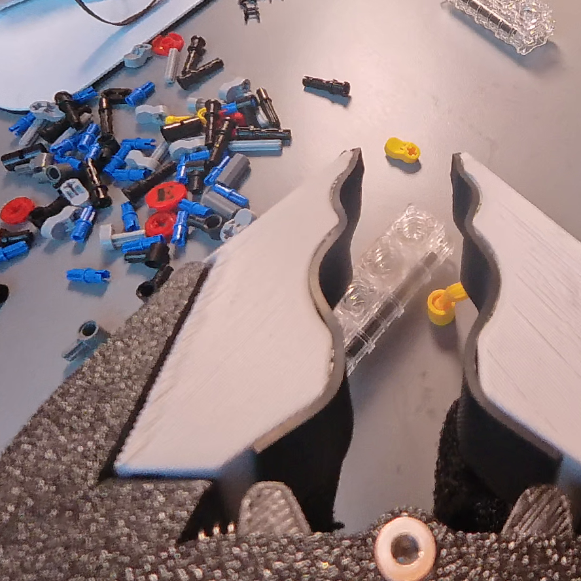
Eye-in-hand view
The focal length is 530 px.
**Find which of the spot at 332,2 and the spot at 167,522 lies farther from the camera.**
The spot at 332,2

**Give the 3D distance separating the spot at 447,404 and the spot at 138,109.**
19.2 cm

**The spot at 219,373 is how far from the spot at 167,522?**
2.0 cm

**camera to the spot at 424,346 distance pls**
18.2 cm

